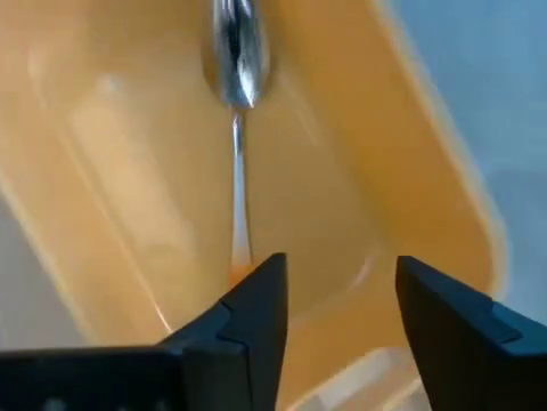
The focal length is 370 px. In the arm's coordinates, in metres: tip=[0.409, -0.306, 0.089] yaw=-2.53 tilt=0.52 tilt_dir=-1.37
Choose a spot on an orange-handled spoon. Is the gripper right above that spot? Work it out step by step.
Orange-handled spoon: pixel (239, 136)
Spot straight below the gripper: (299, 260)
Error right in the picture ≈ -0.032 m
Error up in the picture ≈ 0.063 m
Picture right, in the arm's axes = (cos(yaw), sin(yaw)) = (cos(-2.53), sin(-2.53)) = (-0.819, -0.574)
Picture up, in the arm's axes = (-sin(yaw), cos(yaw)) = (0.574, -0.819)
Move = error right × picture right + error up × picture up = -0.032 × (-0.819, -0.574) + 0.063 × (0.574, -0.819) = (0.062, -0.033) m
Goal = tip + move = (0.409, -0.306) + (0.062, -0.033) = (0.471, -0.339) m
Distance to move = √(0.062² + (-0.033)²) = 0.070 m
Lined up (within 0.02 m)? 0.070 ≥ 0.02, so no
